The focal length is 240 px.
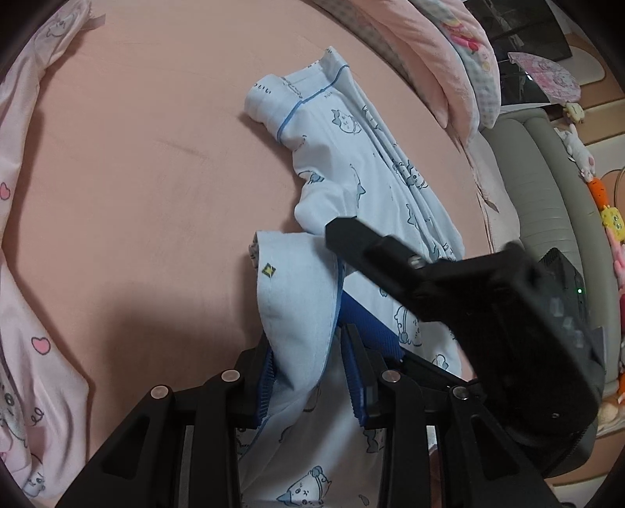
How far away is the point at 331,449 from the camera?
0.126 meters

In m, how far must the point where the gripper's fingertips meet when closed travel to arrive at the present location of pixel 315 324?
0.024

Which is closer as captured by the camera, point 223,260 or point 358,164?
point 223,260

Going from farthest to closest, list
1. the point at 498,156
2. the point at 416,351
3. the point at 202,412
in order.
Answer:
the point at 498,156, the point at 416,351, the point at 202,412

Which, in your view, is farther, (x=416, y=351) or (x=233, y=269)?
(x=416, y=351)

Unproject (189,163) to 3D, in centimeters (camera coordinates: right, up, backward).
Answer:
(-7.3, 6.2, -12.4)

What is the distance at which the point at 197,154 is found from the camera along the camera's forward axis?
0.419ft

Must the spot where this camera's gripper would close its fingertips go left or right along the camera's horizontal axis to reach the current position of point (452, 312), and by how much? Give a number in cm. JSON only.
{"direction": "right", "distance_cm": 5.3}

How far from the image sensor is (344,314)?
5.36 inches

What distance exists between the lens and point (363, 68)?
0.329 metres

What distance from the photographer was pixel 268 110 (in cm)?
14.5

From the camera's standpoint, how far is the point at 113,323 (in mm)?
85

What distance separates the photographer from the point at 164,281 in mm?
106

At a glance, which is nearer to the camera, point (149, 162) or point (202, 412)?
point (202, 412)

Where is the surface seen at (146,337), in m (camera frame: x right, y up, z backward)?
(-0.080, -0.035, -0.094)

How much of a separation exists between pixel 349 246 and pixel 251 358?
62 millimetres

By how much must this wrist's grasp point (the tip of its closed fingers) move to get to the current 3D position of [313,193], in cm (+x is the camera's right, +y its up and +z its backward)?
(0.3, 8.0, -1.6)

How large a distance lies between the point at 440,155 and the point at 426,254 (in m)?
0.332

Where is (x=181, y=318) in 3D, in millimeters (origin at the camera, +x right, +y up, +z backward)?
(-64, -27, -107)

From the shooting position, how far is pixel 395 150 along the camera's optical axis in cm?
24.2

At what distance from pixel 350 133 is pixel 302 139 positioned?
9.1 centimetres

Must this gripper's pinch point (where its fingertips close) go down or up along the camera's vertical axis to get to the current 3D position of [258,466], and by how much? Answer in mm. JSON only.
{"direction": "down", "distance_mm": 81}

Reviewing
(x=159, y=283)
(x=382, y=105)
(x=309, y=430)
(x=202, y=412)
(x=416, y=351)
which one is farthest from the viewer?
(x=382, y=105)

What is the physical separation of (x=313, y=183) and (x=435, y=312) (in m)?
0.111

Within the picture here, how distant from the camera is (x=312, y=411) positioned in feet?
0.423

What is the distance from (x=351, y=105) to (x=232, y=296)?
0.246 m

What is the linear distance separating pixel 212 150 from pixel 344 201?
3.74 inches
